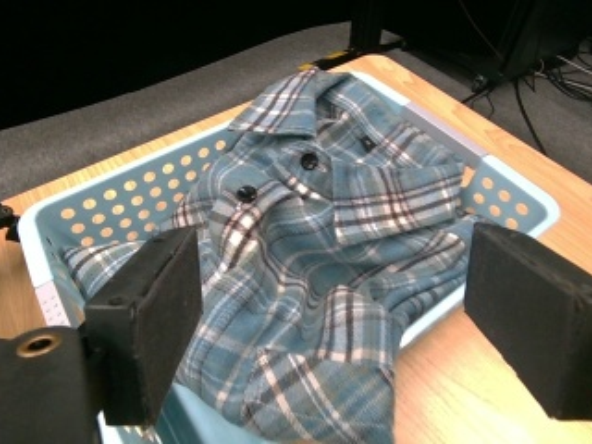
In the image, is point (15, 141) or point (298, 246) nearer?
point (298, 246)

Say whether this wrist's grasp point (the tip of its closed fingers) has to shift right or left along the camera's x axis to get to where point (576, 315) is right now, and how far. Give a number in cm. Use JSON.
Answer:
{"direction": "right", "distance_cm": 3.6}

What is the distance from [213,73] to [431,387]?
160.0 cm

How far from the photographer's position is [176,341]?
0.08m

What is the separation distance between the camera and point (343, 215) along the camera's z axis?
240mm

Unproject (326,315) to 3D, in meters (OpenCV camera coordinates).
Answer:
(0.016, 0.050, 0.214)

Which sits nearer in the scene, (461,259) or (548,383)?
(548,383)

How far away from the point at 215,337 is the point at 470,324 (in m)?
0.20

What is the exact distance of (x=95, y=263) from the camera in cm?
25.6

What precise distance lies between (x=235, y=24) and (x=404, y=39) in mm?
770

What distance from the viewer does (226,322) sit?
19.1 centimetres

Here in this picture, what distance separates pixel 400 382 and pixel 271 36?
156.8 cm

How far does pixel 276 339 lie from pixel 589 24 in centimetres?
208.5

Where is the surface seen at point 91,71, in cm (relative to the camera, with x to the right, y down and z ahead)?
(-66.2, -48.9, 129.7)

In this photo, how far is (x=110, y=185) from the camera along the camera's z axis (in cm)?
28.2

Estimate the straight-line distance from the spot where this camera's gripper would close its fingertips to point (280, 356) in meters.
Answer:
0.09

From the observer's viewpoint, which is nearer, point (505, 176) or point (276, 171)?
point (276, 171)

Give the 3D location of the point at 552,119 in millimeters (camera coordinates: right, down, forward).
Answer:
(956, -383, 1486)

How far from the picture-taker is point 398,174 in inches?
11.02

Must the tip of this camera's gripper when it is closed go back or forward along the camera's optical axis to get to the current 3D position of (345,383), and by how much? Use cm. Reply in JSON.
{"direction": "forward", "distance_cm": 5.3}

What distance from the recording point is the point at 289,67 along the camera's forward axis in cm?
167.6

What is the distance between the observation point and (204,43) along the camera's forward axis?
144.8 cm

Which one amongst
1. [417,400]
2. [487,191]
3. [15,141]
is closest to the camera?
[417,400]

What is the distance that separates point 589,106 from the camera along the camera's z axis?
1.53m

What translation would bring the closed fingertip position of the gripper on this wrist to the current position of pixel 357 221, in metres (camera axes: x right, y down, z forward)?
(0.029, -0.007, 0.135)

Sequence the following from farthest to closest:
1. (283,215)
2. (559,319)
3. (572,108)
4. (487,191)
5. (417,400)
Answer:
(572,108)
(487,191)
(417,400)
(283,215)
(559,319)

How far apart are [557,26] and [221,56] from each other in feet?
4.13
